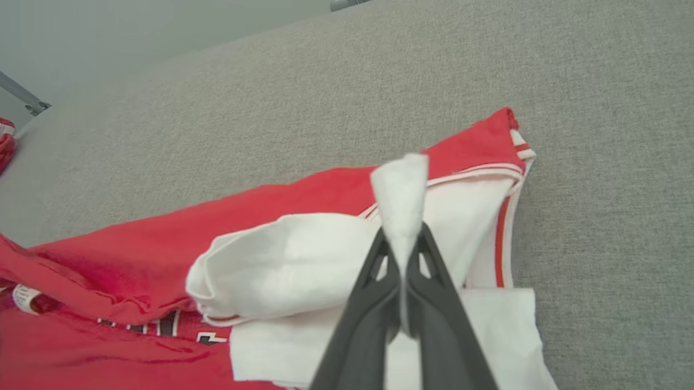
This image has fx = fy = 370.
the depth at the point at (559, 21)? I'd estimate 9.5 inches.
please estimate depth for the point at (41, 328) It's about 11.0 inches away.
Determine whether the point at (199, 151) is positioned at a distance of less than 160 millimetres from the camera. Nope
